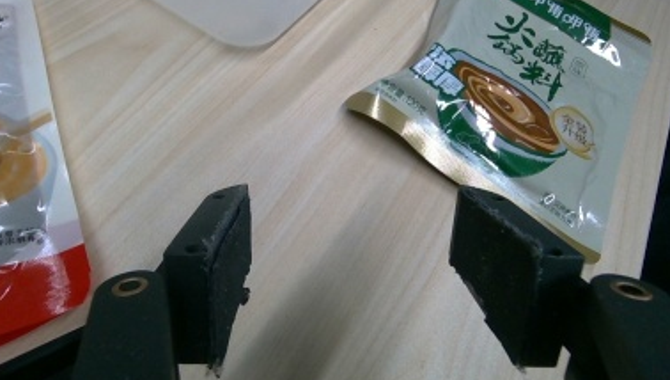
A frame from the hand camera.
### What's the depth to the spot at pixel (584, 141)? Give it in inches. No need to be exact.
about 7 in

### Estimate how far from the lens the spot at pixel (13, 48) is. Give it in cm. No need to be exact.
about 16 cm

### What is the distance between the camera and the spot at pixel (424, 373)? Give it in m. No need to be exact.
about 0.14 m

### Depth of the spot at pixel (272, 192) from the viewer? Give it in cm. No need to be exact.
about 16 cm

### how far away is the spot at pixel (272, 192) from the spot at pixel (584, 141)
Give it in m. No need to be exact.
about 0.15 m

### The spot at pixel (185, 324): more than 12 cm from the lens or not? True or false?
false

